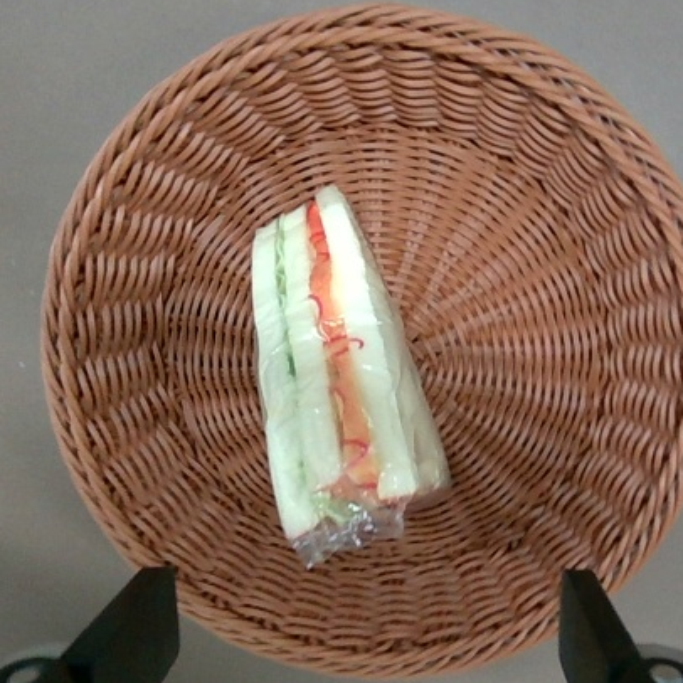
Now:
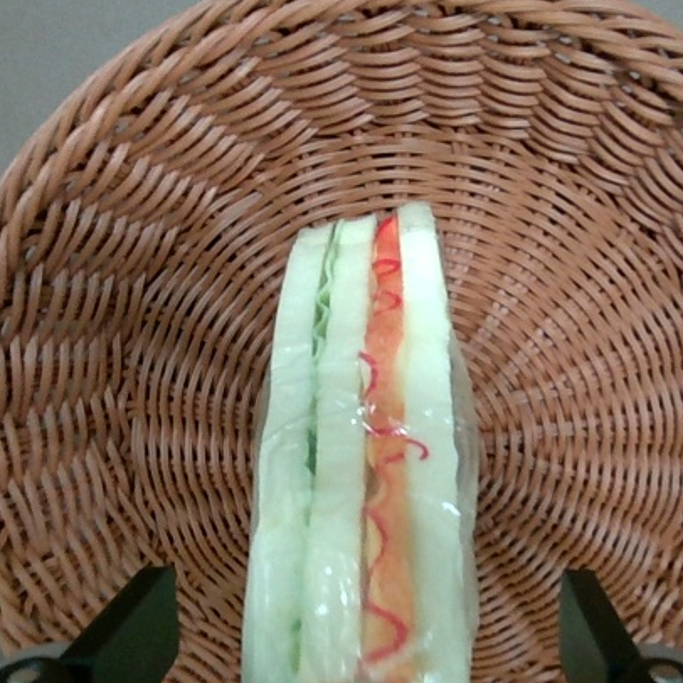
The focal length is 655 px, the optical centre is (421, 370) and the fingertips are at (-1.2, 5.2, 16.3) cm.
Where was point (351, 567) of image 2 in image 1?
[327, 421]
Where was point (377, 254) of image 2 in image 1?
[310, 230]
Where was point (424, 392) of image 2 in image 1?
[353, 307]
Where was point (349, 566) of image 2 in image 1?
[325, 421]
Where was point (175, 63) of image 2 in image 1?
[138, 142]
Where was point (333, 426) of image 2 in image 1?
[300, 343]
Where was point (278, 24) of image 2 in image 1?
[196, 95]
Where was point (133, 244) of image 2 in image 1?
[147, 275]
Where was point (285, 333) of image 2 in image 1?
[259, 299]
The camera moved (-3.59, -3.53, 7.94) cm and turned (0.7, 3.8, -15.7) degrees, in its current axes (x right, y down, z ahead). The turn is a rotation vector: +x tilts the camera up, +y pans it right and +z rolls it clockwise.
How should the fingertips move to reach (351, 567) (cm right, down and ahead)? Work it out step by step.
In image 1: (327, 421)
Lens distortion: small
Without the rotation = (327, 421) rotated by (-0.7, -3.8, 15.7) degrees = (271, 396)
Disparity in y = 396 − 567 = -171 px
Pixels from centre = 396 − 370 = 26 px
Depth = (focal length × move down − pixels from centre × move ahead) ÷ disparity = (655 × (-3.53) − 26 × 7.94) ÷ (-171) = (-2312.15 − 206.44) ÷ (-171) = -2518.59 ÷ (-171) = 14.7 cm
Right of the camera = (x − centre x) × depth ÷ focal length = (351 − 421) × 14.7 ÷ 655 = -1.6 cm
Down from the camera = (y − centre y) × depth ÷ focal length = (567 − 370) × 14.7 ÷ 655 = 4.4 cm
Offset = (right, down, depth) − fingertips = (-1.6, 4.4, 14.7) − (-1.2, 5.2, 16.3) = (-0.4, -0.8, -1.6) cm
Between the fingers? maybe
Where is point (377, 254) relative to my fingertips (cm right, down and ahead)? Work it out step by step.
In image 1: (310, 230)
Lens distortion: small
Without the rotation = (310, 230) rotated by (-0.7, -3.8, 15.7) degrees = (307, 206)
Disparity in x = 307 − 377 = -70 px
Pixels from centre = 307 − 421 = -114 px
Depth = (focal length × move right − pixels from centre × move ahead) ÷ disparity = (655 × (-3.59) − (-114) × 7.94) ÷ (-70) = (-2351.45 − (-905.16)) ÷ (-70) = -1446.29 ÷ (-70) = 20.7 cm
Right of the camera = (x − centre x) × depth ÷ focal length = (377 − 421) × 20.7 ÷ 655 = -1.4 cm
Down from the camera = (y − centre y) × depth ÷ focal length = (254 − 370) × 20.7 ÷ 655 = -3.7 cm
Offset = (right, down, depth) − fingertips = (-1.4, -3.7, 20.7) − (-1.2, 5.2, 16.3) = (-0.2, -8.9, 4.4) cm
Between the fingers? no
